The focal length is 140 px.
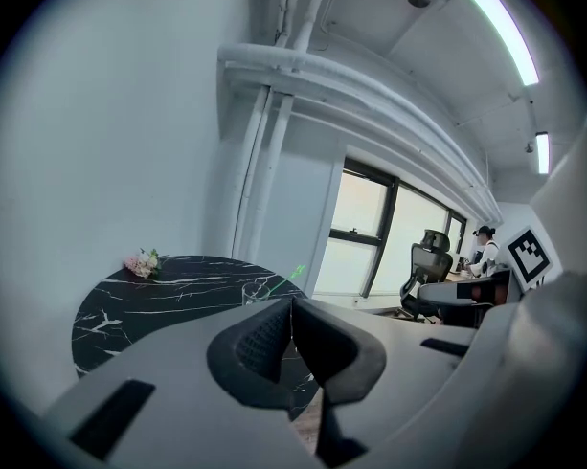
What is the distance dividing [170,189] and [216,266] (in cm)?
51.7

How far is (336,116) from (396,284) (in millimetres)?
2647

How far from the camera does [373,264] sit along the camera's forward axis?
1907 mm

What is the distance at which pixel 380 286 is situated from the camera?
6.804ft

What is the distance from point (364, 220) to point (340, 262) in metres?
0.649

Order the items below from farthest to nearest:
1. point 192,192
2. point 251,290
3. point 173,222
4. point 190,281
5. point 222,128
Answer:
point 222,128 > point 192,192 > point 173,222 > point 190,281 > point 251,290

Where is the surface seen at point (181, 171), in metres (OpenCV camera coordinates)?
(-0.679, -0.376, 0.700)

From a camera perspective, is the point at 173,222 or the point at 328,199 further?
the point at 328,199

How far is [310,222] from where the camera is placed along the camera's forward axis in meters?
1.376

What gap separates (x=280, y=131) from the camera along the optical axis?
0.973m

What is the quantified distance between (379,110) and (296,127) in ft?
2.532

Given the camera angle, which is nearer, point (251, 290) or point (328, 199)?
point (251, 290)

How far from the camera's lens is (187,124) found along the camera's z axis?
0.590 metres

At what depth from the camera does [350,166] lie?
1.590 meters

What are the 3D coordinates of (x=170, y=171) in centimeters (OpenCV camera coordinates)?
(-66.9, -33.8, 60.6)

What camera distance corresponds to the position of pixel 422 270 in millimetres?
1302

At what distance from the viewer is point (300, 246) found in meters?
1.406
